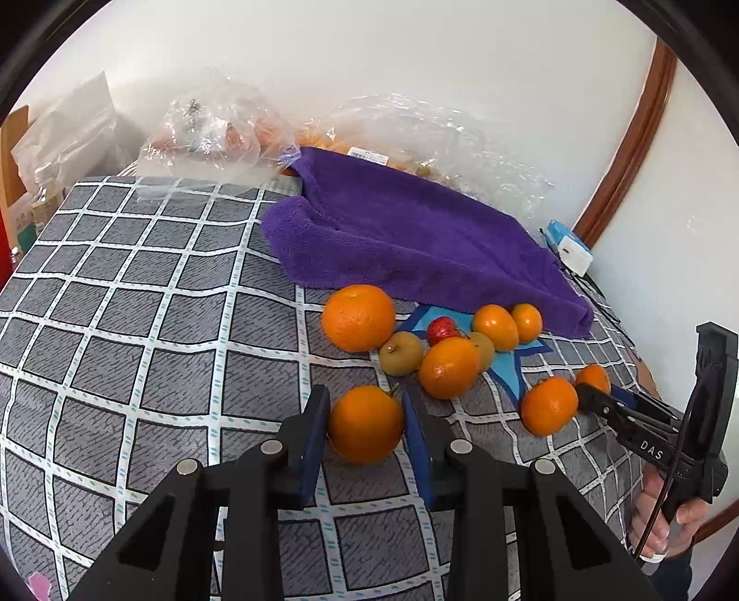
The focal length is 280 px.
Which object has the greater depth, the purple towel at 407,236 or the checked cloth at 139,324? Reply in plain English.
Farther: the purple towel
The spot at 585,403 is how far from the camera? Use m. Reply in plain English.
About 0.175 meters from the camera.
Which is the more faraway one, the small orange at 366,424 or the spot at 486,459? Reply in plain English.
The small orange at 366,424.
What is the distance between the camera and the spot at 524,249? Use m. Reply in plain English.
That's 0.358 meters.
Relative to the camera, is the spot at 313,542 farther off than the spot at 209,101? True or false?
false
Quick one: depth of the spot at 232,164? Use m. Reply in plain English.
Maybe 0.233 meters.
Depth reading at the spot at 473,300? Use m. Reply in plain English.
Approximately 0.211 meters.
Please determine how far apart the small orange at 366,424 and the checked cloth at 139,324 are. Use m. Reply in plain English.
My estimate is 0.128 meters.
